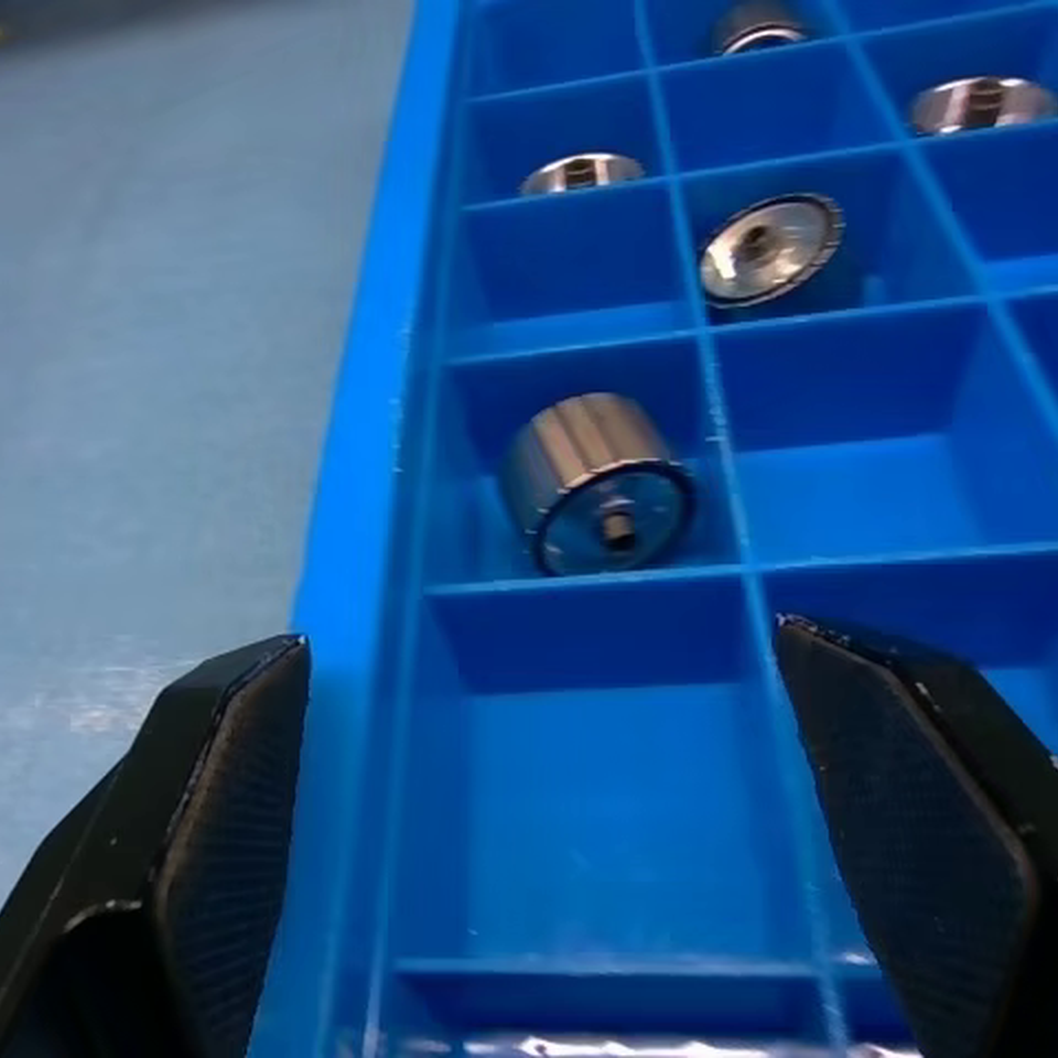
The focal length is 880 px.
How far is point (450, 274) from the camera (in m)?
0.196
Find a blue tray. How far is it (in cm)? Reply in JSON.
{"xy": [563, 832], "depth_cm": 15.3}
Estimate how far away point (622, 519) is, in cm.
16.5
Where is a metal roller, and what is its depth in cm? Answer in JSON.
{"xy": [598, 494], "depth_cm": 16.0}
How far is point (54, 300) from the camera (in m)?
0.308
